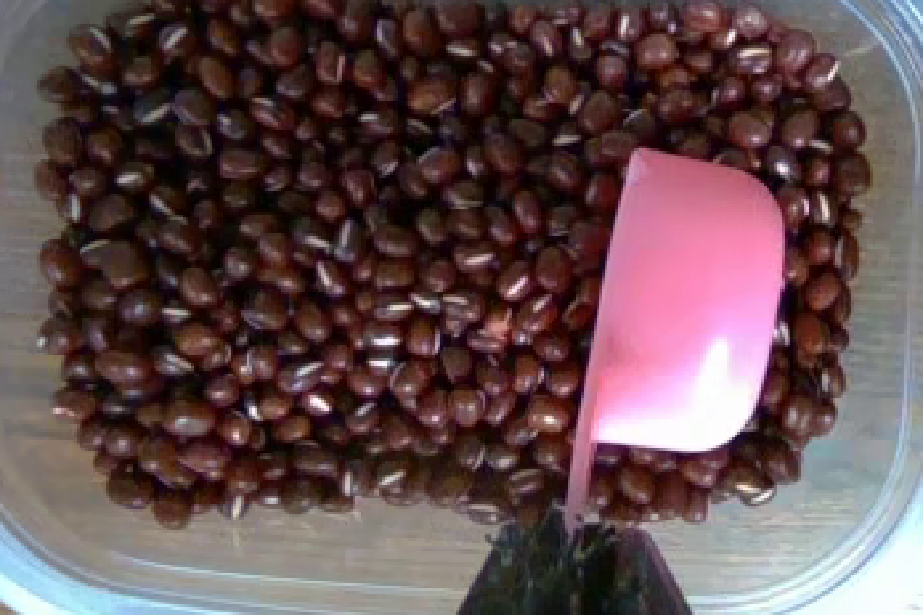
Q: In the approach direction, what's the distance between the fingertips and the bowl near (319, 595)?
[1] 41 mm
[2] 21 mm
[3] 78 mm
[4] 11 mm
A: 3
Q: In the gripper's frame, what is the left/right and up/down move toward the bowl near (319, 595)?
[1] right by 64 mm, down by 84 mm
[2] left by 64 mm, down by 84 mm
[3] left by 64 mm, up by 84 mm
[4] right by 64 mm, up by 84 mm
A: 2
